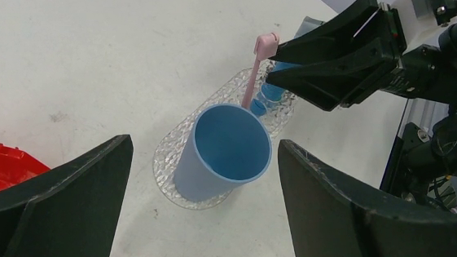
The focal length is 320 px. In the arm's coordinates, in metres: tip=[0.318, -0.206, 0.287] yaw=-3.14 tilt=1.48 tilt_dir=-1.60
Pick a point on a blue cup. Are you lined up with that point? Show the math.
Blue cup: at (227, 151)
Going straight down, the gripper lands at: (129, 246)
Offset right in the picture ≈ 0.095 m
Offset up in the picture ≈ 0.108 m
Picture right, in the arm's axes = (cos(yaw), sin(yaw)) = (cos(-3.14), sin(-3.14)) = (-1.000, -0.002)
Picture up, in the arm's axes = (-sin(yaw), cos(yaw)) = (0.002, -1.000)
Move = offset right * picture right + offset up * picture up = 0.095 * (-1.000, -0.002) + 0.108 * (0.002, -1.000) = (-0.095, -0.108) m
New position = tip + move = (0.318, -0.206) + (-0.095, -0.108) = (0.223, -0.314) m
Distance to move = sqrt((-0.095)^2 + (-0.108)^2) = 0.144 m
Lined up (within 0.02 m)? 0.144 >= 0.02, so no
